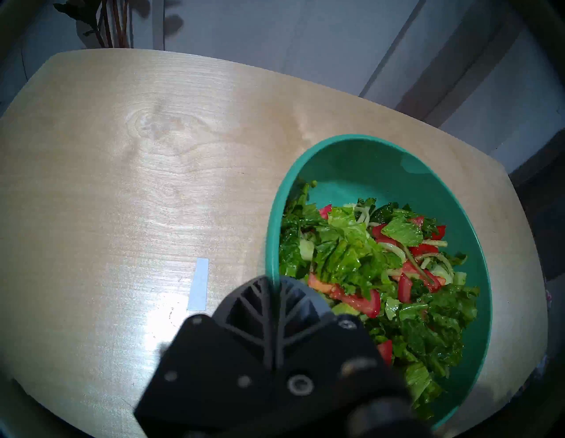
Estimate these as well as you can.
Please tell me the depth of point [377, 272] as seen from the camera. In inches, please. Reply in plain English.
Close to 5.9 inches.
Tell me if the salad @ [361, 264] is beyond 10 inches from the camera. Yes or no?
no
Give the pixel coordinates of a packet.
I don't see a packet.
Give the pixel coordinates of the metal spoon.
I'd need a view that shows the metal spoon, and this one doesn't.
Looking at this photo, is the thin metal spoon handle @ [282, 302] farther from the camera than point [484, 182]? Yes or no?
I can't see the thin metal spoon handle here.
